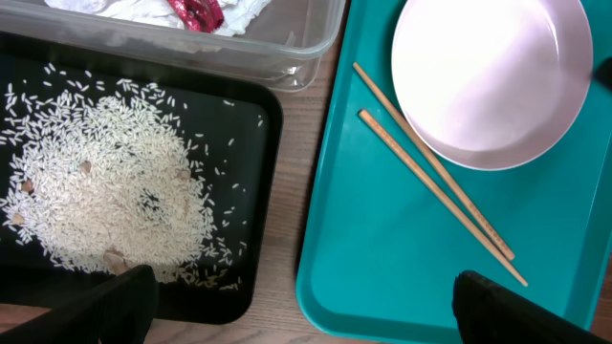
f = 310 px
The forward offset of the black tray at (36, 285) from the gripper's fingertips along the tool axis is 0.113 m.
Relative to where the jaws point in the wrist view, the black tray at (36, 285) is 0.119 m down.
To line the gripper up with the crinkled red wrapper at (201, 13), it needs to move 0.076 m to the left.
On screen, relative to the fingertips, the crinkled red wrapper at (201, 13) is higher.
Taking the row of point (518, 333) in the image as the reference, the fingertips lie above it.
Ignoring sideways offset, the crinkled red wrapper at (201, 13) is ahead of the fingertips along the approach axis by 0.180 m.
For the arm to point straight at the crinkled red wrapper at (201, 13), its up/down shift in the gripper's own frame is 0.077 m up.
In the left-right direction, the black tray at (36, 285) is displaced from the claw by 0.218 m to the left.
